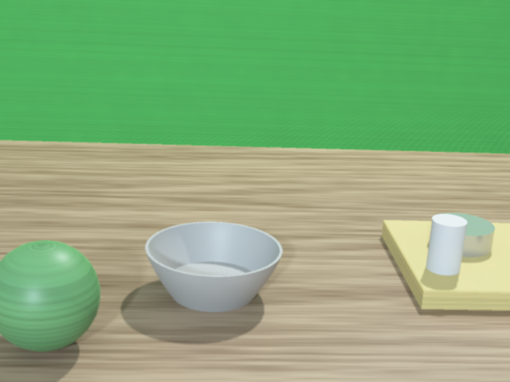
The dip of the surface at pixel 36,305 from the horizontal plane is 75°.
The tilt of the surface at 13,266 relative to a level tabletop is 37°.
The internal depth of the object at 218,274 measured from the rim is 1.5cm.
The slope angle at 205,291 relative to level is 63°.
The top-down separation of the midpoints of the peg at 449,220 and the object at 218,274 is 9.9cm.
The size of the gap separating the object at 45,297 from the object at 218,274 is 2.6cm.
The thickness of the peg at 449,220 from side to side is 1.4cm.
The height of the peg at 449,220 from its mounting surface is 2.2cm.
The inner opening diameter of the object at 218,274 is 5.3cm.
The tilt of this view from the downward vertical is 71°.
